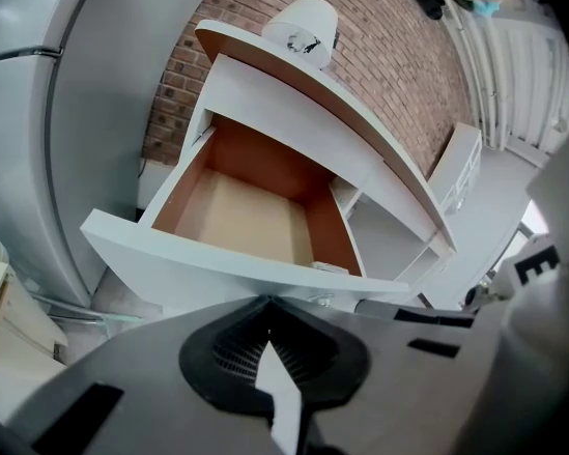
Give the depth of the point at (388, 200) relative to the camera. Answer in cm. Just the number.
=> 34.9
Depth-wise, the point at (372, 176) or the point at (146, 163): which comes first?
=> point at (372, 176)
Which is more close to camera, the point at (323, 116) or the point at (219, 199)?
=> point at (323, 116)
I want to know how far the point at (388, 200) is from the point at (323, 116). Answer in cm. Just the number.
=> 26.0
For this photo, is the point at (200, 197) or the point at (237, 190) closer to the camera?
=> point at (200, 197)
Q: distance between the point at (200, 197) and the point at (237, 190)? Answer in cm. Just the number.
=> 8.6
